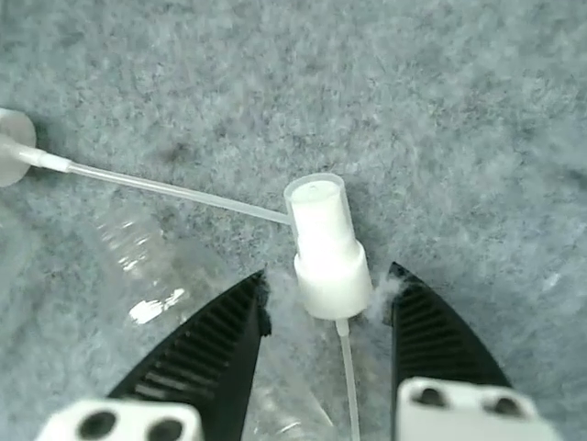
how far is point (501, 200) from point (83, 336) in real life
15.7 cm
Camera distance of point (29, 189)?
14.0 cm from the camera.
Point (255, 79) — depth?
Maybe 12.5 cm.
So how much further back is point (83, 336) than point (482, 56), then?
Something like 3.8 cm.
If I'm looking through this camera, how far away is point (295, 368)?
Its depth is about 16.0 cm.
Give me the direct distance from point (255, 79) to point (295, 368).
About 10.6 cm.
